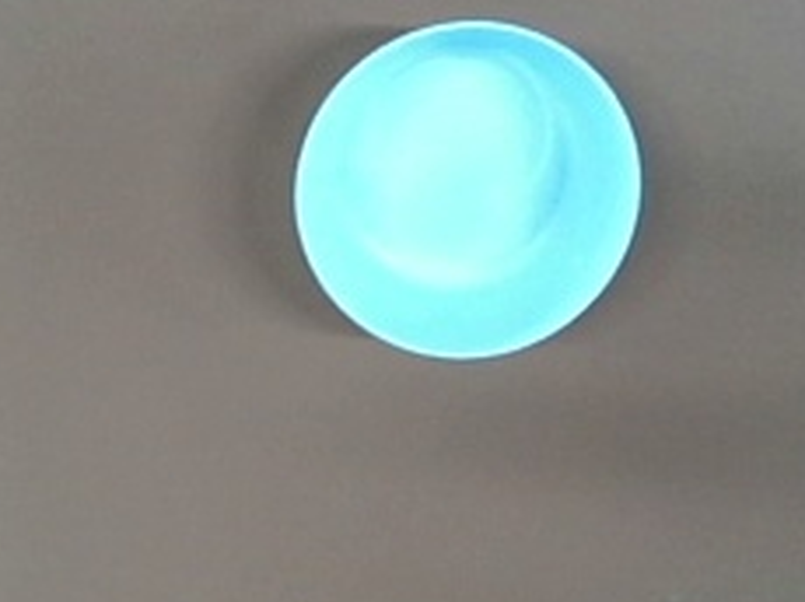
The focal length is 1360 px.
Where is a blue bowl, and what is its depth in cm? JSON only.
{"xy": [470, 155], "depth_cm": 50.7}
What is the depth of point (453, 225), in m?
0.515
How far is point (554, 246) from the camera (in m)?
0.509
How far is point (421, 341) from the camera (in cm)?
49.5
